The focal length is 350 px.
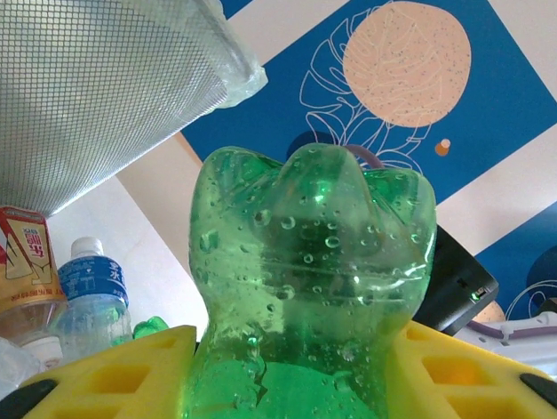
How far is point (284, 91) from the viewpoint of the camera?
669 mm

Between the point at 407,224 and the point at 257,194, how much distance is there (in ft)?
0.11

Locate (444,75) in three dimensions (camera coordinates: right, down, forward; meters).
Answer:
(0.306, -0.247, 0.639)

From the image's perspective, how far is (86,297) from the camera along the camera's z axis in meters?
0.30

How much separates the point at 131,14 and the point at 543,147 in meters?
0.72

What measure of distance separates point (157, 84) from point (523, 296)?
28.89 inches

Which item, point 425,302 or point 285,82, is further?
point 285,82

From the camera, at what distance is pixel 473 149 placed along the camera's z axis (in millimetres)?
646

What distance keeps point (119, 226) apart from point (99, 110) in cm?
30.1

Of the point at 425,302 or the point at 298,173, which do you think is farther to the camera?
the point at 425,302

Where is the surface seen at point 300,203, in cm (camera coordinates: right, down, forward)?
(0.4, -0.1, 7.0)

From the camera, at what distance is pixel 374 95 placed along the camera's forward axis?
65.2cm

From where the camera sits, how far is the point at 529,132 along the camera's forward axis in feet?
2.09

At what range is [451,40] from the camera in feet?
2.07

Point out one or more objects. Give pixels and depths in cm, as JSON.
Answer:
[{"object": "green bottle", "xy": [308, 264], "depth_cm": 6.8}]

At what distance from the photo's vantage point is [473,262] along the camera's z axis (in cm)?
20.0

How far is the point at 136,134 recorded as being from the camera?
30.9 centimetres
